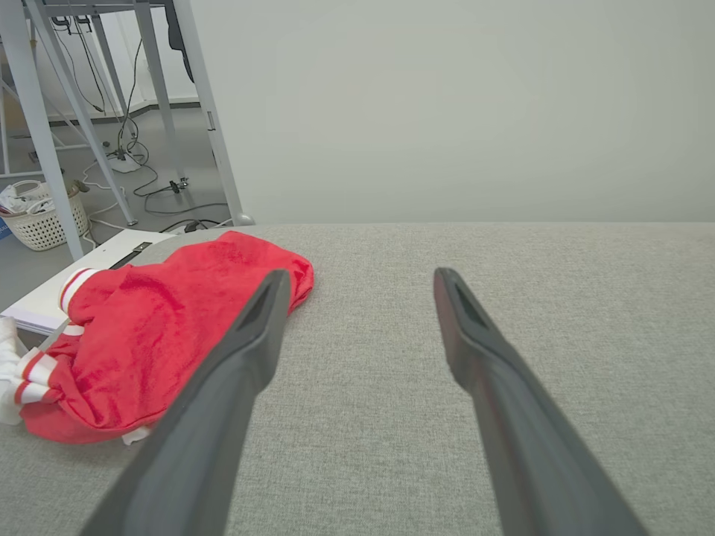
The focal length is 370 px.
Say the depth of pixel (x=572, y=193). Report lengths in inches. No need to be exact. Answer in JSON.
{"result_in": 25}
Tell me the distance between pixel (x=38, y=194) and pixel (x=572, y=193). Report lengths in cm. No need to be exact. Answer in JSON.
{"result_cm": 166}
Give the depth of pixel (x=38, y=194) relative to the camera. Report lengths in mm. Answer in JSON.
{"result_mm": 1251}
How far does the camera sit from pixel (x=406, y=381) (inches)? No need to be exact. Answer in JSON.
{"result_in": 10}
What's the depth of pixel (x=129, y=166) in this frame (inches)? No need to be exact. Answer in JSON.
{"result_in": 68}
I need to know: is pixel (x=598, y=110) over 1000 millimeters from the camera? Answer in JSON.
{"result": false}
